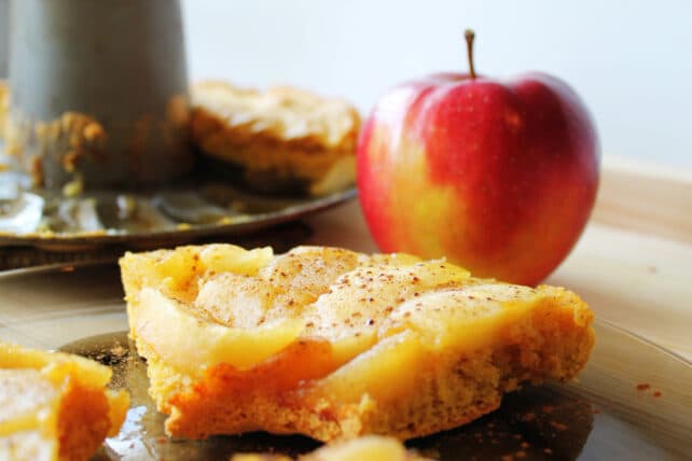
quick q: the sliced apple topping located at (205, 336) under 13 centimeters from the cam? nope
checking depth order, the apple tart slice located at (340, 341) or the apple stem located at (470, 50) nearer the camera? apple tart slice
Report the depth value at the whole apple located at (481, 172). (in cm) 40.0
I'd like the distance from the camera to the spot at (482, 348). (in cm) 32.3
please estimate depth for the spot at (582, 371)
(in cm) 33.9
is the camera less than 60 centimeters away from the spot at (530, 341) yep
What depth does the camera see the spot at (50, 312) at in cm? 36.2
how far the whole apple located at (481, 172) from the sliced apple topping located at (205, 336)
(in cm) 12.3
